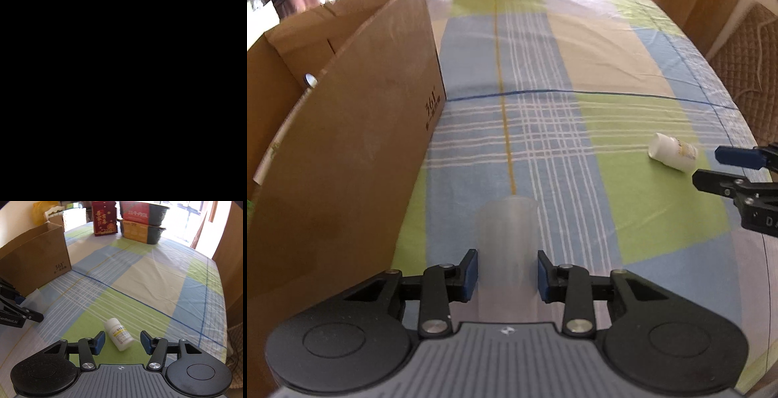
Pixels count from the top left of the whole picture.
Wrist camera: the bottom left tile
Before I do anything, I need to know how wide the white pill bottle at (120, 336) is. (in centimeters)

2.7 cm

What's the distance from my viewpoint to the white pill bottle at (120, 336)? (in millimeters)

156 mm

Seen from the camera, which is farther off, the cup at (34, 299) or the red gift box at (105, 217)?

the red gift box

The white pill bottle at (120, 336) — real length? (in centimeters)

5.3 cm

